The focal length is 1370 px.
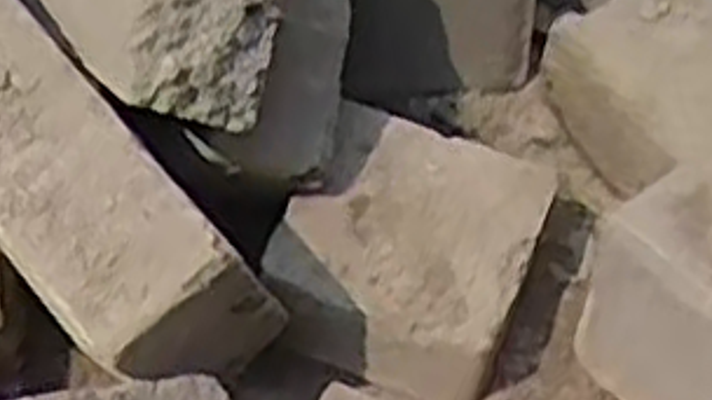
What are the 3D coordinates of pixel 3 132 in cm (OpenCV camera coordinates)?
(-12.7, -2.4, 49.9)

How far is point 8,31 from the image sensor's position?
20.14 inches

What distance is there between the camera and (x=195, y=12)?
508mm

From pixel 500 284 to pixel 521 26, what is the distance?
15.1 cm

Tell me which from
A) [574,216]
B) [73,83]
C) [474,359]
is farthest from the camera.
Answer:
[574,216]

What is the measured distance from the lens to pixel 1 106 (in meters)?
0.502

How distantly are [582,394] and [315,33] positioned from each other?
7.93 inches

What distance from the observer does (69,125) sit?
49.9 centimetres

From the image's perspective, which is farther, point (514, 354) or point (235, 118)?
point (514, 354)

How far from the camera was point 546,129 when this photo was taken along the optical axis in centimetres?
69.6

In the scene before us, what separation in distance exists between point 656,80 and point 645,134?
0.089ft

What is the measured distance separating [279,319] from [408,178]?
99 millimetres

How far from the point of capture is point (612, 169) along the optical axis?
2.229 ft

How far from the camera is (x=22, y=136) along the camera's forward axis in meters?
0.498

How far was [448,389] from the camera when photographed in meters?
0.596

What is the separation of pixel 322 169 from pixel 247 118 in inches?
2.62

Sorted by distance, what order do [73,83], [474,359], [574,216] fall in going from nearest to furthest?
[73,83] → [474,359] → [574,216]

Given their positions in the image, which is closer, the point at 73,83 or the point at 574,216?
the point at 73,83

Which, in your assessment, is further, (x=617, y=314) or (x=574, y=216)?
(x=574, y=216)

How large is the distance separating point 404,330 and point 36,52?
18.8 cm

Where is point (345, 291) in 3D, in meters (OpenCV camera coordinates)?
(-0.004, 0.038, 0.578)

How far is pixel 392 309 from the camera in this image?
572 millimetres

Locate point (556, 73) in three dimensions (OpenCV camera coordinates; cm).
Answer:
(10.2, -6.4, 69.4)
